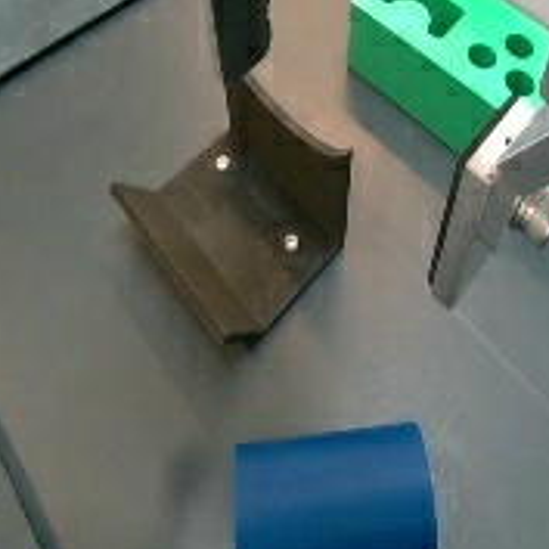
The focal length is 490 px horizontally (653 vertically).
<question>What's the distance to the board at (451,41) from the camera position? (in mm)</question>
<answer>350 mm</answer>
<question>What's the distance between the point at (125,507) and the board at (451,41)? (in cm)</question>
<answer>32.3 cm</answer>
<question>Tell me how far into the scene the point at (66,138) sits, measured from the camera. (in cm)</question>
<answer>39.9 cm</answer>
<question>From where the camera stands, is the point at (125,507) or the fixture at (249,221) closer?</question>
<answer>The point at (125,507)</answer>
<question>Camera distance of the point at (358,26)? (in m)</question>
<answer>0.384 m</answer>
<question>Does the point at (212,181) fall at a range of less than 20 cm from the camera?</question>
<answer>Nope</answer>
